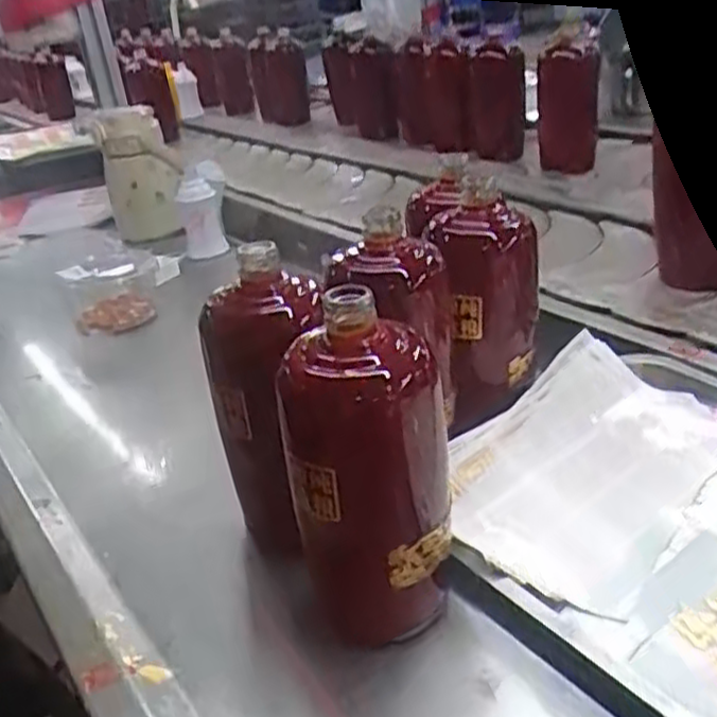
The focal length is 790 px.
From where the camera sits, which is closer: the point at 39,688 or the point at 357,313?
the point at 357,313

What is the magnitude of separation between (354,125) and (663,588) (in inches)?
57.35

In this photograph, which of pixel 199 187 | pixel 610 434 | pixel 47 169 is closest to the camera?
pixel 610 434

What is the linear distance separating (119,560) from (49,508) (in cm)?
94.0

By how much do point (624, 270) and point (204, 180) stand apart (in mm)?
638

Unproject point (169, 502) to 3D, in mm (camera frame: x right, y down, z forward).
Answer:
(-352, 267, 1464)

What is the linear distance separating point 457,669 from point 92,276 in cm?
64.8

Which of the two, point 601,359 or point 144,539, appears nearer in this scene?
point 601,359

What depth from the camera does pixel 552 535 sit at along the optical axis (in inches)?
19.20

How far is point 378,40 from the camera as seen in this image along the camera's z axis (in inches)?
64.04

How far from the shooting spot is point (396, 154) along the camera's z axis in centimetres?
145.1

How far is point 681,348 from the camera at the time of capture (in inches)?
24.74

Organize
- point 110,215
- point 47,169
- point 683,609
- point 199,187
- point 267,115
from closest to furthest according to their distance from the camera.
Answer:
point 683,609
point 199,187
point 110,215
point 47,169
point 267,115

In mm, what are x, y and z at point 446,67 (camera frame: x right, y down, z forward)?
(151, -502, 1352)

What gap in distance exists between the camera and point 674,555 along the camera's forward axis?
1.523 feet

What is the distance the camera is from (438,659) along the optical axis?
42.2cm

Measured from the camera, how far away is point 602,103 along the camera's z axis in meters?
1.53

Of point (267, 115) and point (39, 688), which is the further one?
point (267, 115)

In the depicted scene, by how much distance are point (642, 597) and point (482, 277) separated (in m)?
0.24

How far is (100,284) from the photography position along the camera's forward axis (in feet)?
2.98

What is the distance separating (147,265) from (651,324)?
0.56m

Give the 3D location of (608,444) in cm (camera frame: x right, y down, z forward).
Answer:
(17.6, 6.1, 55.3)

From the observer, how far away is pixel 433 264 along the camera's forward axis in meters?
0.51
